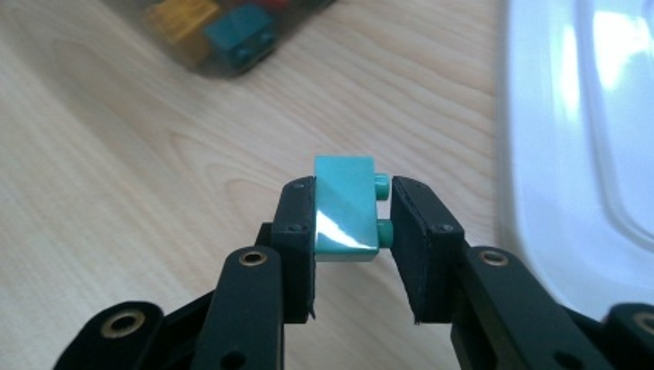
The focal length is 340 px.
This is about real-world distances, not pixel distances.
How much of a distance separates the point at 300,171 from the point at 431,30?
0.111 meters

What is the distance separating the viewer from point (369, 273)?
0.446ft

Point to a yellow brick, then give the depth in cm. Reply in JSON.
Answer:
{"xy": [184, 20], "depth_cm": 17.4}

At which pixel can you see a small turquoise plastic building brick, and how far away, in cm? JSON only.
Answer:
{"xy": [344, 207], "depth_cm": 9.4}

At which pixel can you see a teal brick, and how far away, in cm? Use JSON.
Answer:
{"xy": [241, 31], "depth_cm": 17.1}

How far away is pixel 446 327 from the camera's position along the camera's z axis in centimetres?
12.4

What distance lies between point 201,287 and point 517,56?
0.589ft

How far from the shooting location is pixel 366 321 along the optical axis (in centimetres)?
12.9

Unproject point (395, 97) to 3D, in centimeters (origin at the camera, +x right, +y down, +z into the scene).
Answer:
(3.5, -4.4, 17.0)

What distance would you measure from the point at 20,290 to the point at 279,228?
0.505 feet

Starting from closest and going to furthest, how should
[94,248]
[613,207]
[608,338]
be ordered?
[608,338] → [613,207] → [94,248]

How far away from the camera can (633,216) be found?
0.410 ft

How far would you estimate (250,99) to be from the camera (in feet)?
0.592

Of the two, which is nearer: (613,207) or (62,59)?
(613,207)

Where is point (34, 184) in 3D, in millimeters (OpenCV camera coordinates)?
(-153, 0, 175)

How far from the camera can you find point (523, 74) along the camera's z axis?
6.10 inches

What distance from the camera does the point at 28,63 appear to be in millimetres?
214

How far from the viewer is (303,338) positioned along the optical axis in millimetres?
129

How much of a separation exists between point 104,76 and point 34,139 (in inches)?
2.05

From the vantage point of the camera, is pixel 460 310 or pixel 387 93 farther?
pixel 387 93
